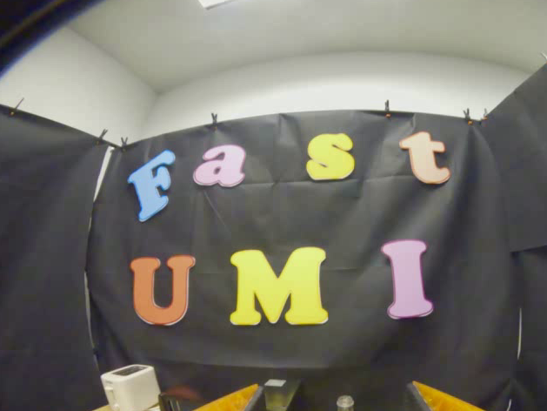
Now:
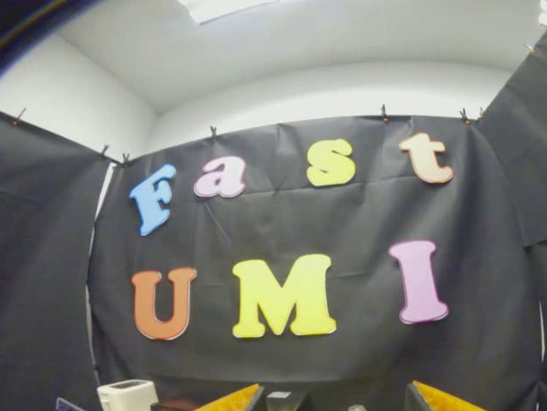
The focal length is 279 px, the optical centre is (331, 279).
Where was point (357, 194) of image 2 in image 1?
[355, 190]
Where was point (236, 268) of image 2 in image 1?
[234, 257]
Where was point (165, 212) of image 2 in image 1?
[164, 199]
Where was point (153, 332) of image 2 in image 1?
[152, 317]
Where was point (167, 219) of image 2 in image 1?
[166, 206]
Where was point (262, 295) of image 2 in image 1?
[258, 285]
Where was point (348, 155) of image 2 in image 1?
[348, 150]
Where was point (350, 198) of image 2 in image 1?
[348, 194]
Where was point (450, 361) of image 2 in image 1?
[432, 355]
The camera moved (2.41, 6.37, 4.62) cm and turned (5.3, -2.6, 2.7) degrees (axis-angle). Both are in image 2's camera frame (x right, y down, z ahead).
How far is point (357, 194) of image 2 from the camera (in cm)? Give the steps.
In image 1: (355, 190)
Lens distortion: too large to triangulate
Depth ≈ 96.0 cm
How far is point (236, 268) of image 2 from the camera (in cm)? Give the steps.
In image 1: (234, 257)
Lens distortion: small
With the camera's turn undone = (234, 257) rotated by (-5.3, 2.6, -2.7) degrees = (248, 287)
Parallax in y = 287 − 268 = 19 px
Pixels from centre = 287 − 279 = 8 px
Depth = (focal length × move down − pixels from centre × move ahead) ÷ parallax = (279 × 6.37 − 8 × 4.62) ÷ 19 = (1777.23 − 36.96) ÷ 19 = 1740.27 ÷ 19 = 91.6 cm
